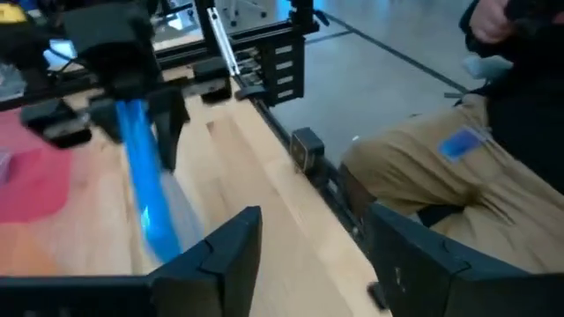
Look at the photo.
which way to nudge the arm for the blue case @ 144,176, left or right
left
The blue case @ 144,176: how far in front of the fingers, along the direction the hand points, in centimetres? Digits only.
10.8
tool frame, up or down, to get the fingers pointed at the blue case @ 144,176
down
